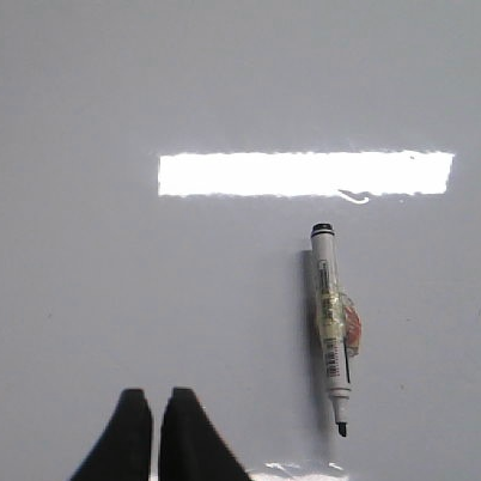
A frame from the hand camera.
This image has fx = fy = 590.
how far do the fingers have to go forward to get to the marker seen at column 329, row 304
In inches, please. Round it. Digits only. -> 9
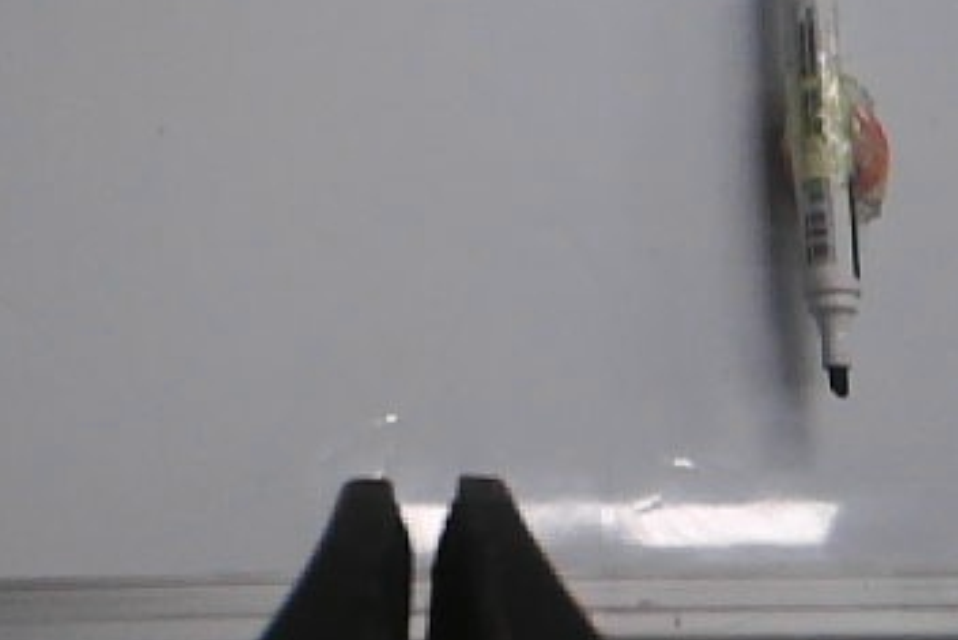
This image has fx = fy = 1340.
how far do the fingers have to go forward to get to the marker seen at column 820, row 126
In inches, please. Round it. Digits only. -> 9
